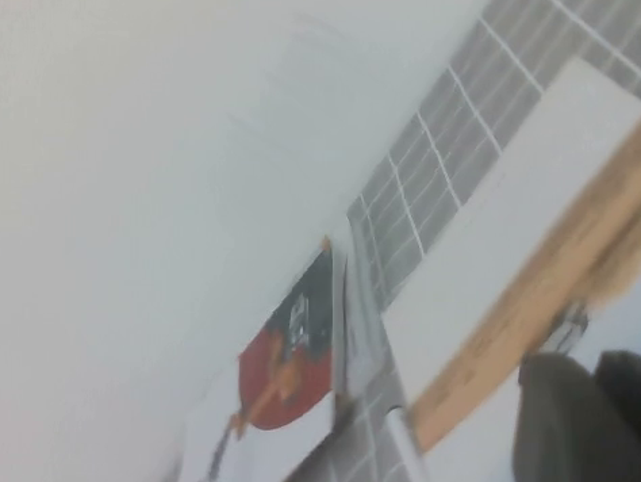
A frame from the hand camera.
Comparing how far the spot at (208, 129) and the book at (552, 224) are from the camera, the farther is the spot at (208, 129).
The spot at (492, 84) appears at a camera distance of 689 millimeters.
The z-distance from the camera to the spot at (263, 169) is 815 millimeters.
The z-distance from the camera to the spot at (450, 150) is 700 millimeters.
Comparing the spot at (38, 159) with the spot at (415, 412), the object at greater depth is the spot at (38, 159).
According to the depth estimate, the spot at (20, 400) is 886 millimeters from the camera.
